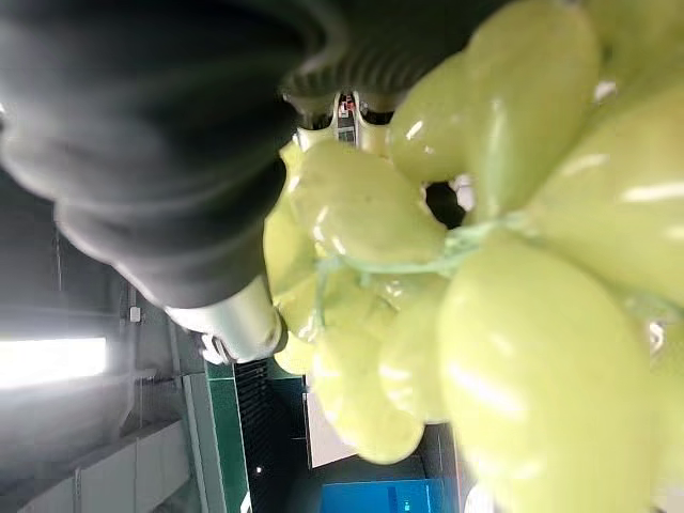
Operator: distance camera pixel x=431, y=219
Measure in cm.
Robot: 7.3
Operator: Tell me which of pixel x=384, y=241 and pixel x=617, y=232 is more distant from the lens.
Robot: pixel x=384, y=241
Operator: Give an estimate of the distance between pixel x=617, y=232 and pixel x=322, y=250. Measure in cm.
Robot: 5.8
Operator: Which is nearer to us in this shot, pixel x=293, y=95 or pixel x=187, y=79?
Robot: pixel x=187, y=79
